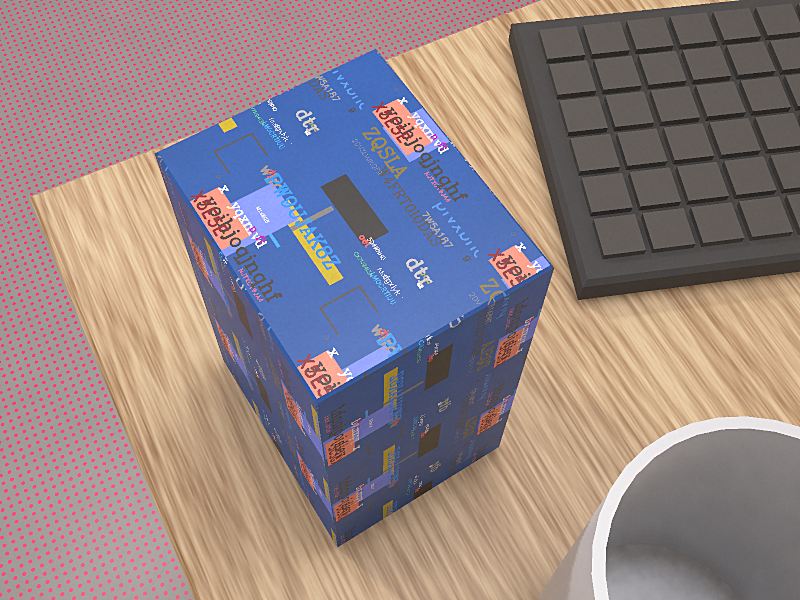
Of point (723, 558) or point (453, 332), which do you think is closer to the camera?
point (453, 332)

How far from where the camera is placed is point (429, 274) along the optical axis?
0.770 ft

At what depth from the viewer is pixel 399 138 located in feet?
0.831

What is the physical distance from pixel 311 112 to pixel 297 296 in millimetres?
54

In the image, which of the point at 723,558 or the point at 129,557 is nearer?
the point at 723,558

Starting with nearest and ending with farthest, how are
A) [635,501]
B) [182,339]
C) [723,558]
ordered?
[635,501]
[723,558]
[182,339]

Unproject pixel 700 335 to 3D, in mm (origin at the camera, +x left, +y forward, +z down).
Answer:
(-112, 371, 13)

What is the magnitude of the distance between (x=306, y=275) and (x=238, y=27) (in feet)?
4.258

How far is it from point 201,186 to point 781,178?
0.241m

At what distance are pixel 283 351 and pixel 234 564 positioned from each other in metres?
0.131

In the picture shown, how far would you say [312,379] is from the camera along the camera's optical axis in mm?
222

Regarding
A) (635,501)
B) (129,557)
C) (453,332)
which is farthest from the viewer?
(129,557)

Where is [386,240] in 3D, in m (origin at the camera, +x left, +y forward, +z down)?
(0.003, 0.239, -0.014)

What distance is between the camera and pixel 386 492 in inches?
12.24

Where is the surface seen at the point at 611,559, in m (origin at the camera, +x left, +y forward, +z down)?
(-0.069, 0.327, 0.085)

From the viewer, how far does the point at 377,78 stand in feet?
0.861

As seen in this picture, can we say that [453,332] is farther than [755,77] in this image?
No

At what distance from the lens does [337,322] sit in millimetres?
228

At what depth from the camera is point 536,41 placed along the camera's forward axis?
41.9 cm

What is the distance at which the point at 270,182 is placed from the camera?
246 mm

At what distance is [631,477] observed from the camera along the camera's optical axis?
22.9 cm

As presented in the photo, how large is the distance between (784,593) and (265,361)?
0.546 ft

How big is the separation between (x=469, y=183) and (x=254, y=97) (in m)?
1.194
